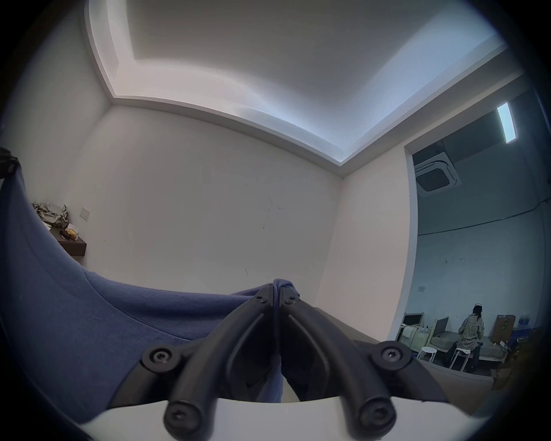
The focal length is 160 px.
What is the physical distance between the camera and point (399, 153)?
95.9 centimetres

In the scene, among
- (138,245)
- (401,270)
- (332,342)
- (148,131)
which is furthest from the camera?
(148,131)

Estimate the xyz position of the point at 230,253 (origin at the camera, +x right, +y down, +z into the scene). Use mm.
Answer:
(-361, 262, 1270)

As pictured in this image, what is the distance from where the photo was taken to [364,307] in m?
0.852

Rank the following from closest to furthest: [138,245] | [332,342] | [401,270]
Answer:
[332,342]
[401,270]
[138,245]

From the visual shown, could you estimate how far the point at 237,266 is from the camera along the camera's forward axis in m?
1.268

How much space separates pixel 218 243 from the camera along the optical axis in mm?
1255

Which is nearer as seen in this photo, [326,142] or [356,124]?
[356,124]

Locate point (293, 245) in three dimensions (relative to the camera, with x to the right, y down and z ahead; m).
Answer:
(0.165, 0.215, 1.431)

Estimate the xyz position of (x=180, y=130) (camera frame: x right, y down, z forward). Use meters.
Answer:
(-0.954, -0.906, 1.301)

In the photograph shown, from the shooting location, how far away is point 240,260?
1283mm

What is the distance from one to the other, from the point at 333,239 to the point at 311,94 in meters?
1.379

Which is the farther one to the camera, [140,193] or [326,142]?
[326,142]

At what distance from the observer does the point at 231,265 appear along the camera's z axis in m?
1.255

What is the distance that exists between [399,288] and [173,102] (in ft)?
7.889

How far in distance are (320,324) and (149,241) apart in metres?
1.475

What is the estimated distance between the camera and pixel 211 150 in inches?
53.63

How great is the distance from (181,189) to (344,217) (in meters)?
1.493

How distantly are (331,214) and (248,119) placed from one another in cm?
126.1

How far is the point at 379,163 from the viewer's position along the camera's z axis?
1.178 meters

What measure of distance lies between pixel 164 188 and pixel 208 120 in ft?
2.654

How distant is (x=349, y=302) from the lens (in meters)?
0.992
